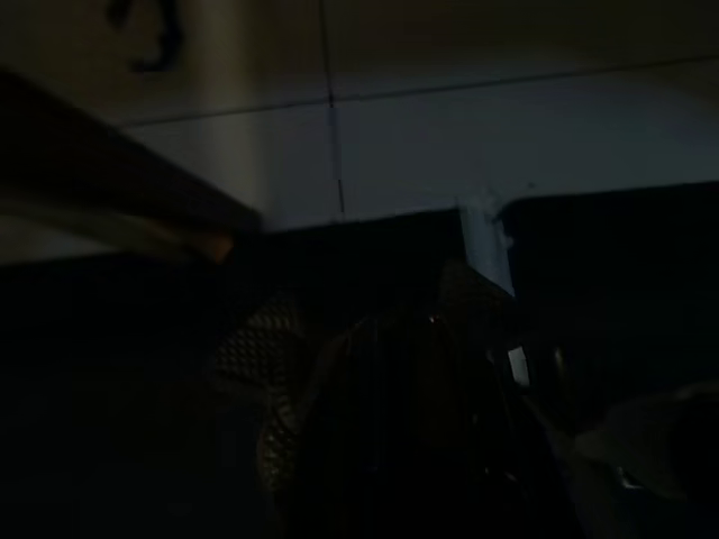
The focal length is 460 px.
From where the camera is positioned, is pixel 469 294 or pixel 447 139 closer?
pixel 469 294

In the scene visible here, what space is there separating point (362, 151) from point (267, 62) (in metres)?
0.205

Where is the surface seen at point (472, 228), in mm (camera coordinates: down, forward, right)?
(-59, 682, 163)

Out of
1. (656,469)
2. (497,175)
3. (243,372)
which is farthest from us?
(497,175)

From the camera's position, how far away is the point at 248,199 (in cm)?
70.3

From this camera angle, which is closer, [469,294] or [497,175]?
[469,294]

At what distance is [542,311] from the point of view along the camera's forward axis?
675mm

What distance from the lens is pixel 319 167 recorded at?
0.699 m

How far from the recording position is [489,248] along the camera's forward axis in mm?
680

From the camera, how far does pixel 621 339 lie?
0.668 metres

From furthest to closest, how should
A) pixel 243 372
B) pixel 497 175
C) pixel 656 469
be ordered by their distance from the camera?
1. pixel 497 175
2. pixel 656 469
3. pixel 243 372

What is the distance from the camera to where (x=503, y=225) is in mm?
681

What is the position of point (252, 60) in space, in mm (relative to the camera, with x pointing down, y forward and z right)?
(-325, 714, -172)

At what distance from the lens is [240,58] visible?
715mm

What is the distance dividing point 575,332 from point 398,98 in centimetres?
43.9

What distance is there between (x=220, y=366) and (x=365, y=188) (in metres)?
0.596

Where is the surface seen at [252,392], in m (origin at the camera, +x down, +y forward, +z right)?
(0.030, 0.111, -0.027)

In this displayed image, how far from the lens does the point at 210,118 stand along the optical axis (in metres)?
0.715

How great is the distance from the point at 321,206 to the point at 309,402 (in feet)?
2.048

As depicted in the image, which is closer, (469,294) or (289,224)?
(469,294)

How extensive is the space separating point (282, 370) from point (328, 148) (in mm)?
626

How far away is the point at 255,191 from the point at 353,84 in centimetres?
22.2

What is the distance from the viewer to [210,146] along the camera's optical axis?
2.340 ft
